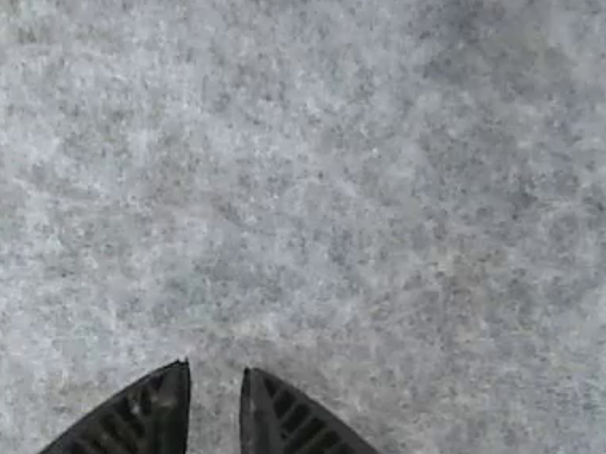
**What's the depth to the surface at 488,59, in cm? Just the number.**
15.3

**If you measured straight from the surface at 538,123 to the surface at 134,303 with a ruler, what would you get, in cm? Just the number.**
9.0

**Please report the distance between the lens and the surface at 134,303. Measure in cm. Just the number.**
13.6

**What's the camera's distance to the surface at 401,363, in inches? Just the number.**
5.6

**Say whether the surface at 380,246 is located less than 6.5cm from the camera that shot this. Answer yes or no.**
No.

